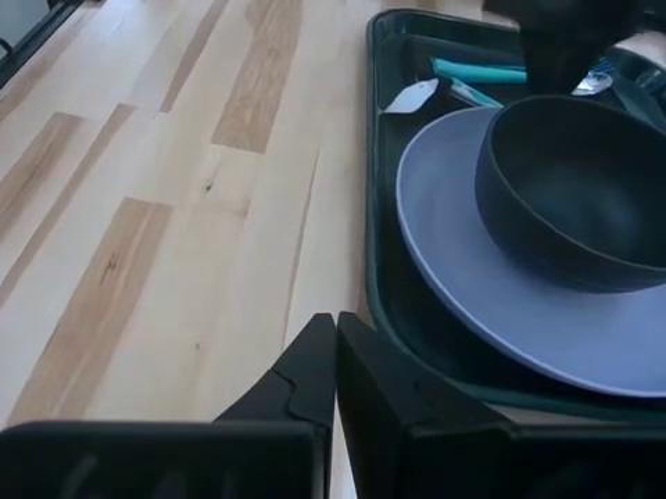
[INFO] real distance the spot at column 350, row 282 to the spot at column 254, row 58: 27.0 cm
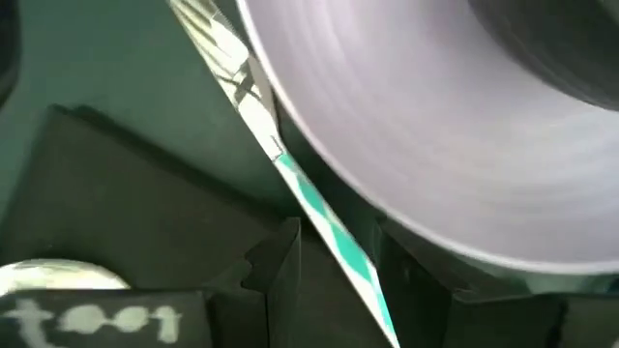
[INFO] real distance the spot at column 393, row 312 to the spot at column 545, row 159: 10.7 cm
